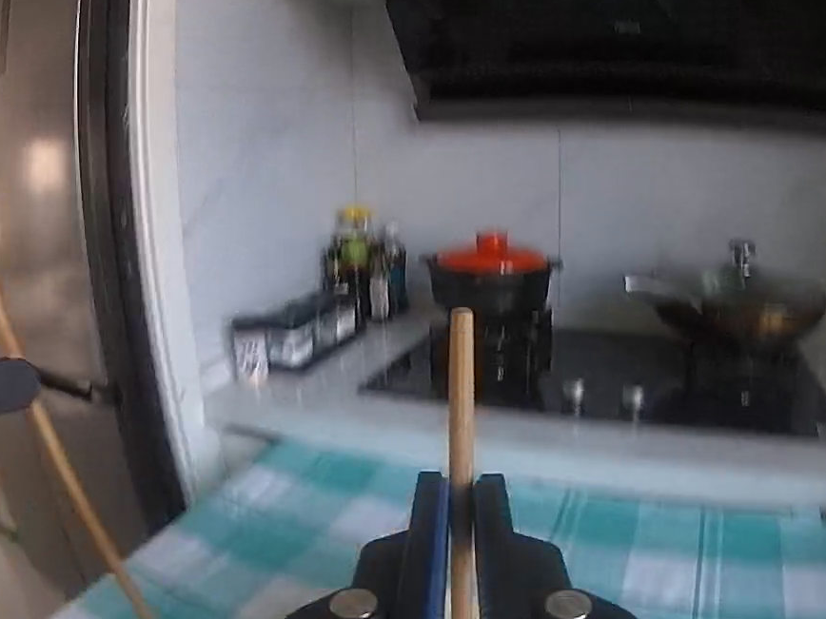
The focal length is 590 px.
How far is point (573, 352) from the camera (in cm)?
106.5
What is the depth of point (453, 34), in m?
1.005
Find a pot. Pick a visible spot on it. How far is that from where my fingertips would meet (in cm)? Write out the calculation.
Where the fingertips would meet: at (461, 493), depth ≈ 12.9 cm
Pot: at (496, 279), depth ≈ 94.6 cm
Forward = object depth - fingertip depth = 94.6 - 12.9 = 81.7 cm
Right of the fingertips ≈ 6.3 cm
Down from the fingertips ≈ -12.3 cm
Straight-line distance = sqrt(forward^2 + right^2 + down^2) = sqrt(81.7^2 + 6.3^2 + (-12.3)^2) = 82.9 cm
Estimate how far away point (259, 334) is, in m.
0.929
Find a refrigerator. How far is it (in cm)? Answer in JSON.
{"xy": [15, 120], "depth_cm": 85.8}
